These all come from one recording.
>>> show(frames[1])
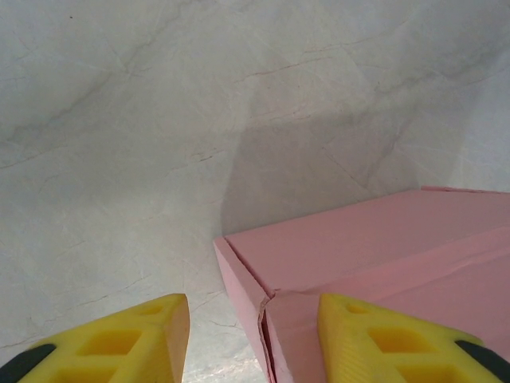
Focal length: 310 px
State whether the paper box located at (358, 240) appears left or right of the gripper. Right, judging by the image.
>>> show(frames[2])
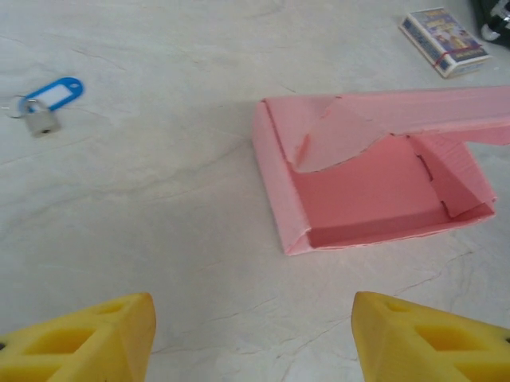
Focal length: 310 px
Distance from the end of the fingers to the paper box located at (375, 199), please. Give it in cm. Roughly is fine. Approximately 19 cm.
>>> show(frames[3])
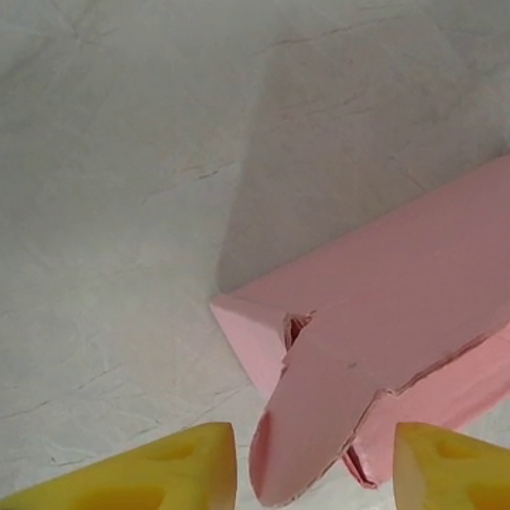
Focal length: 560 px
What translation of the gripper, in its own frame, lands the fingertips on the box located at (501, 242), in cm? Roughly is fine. To get to the box located at (501, 242): 4 cm to the right, 2 cm up and 4 cm forward.
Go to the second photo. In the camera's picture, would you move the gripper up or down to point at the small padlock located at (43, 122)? Direction: up.
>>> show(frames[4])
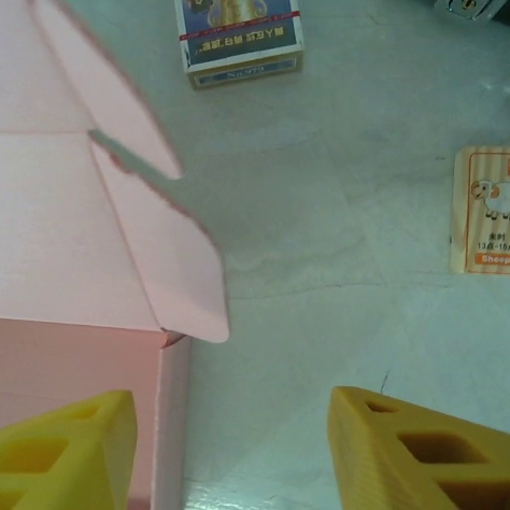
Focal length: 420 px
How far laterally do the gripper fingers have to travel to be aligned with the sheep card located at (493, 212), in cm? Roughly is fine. Maybe 12 cm to the right.
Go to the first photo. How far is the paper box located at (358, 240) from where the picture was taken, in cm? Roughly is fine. Depth: 15 cm.
